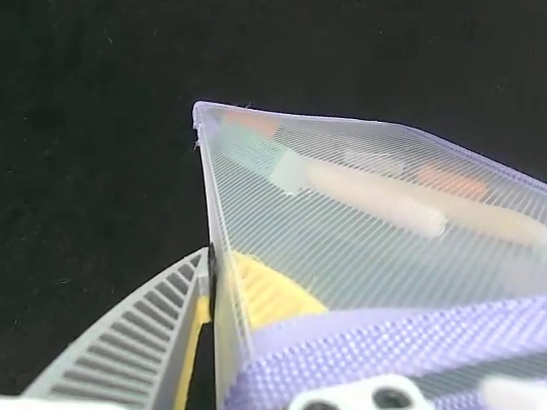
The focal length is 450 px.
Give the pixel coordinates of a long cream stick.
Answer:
(376,195)

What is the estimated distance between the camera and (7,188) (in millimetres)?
263

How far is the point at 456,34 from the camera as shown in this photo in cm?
34.8

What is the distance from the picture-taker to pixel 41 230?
270 millimetres

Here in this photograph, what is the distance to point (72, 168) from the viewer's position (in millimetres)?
274

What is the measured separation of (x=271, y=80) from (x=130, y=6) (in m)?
0.10

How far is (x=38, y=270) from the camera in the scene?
0.27 meters

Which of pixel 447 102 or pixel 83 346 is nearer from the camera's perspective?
pixel 83 346

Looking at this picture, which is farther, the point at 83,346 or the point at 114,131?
the point at 114,131

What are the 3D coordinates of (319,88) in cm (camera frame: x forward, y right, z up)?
(31.6, 3.2, 8.2)

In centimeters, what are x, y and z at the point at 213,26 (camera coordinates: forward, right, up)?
(29.4, -3.9, 11.6)

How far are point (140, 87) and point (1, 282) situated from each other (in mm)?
140

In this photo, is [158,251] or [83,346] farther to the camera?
[158,251]

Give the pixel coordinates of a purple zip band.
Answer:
(405, 342)

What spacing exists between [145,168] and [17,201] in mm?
74

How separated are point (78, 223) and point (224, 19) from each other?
0.522 ft

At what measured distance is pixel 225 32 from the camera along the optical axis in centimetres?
29.7

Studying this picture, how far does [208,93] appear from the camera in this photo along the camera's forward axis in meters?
0.29

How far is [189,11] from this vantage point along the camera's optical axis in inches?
11.37
